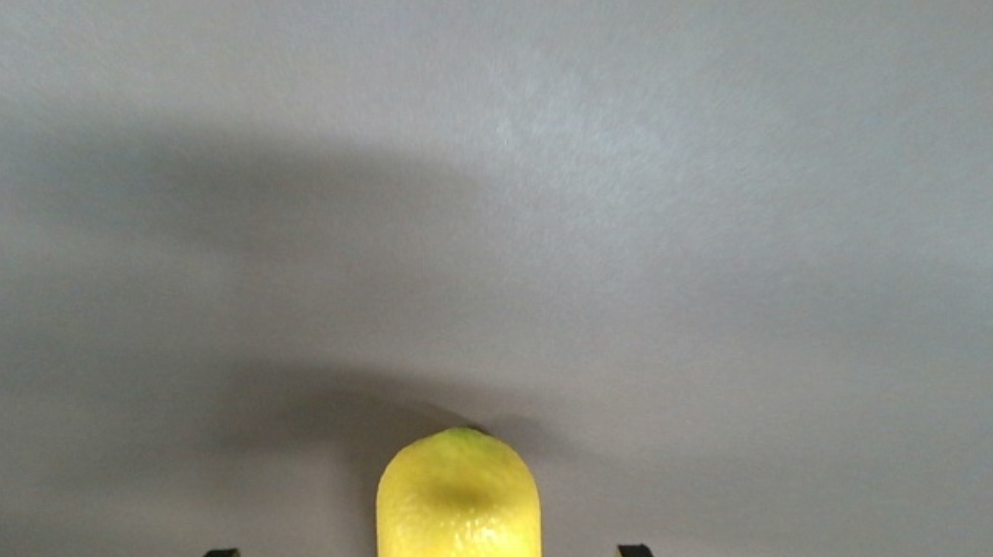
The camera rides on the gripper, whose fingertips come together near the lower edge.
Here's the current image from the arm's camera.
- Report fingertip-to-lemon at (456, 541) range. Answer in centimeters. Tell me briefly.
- Something like 4 centimeters.
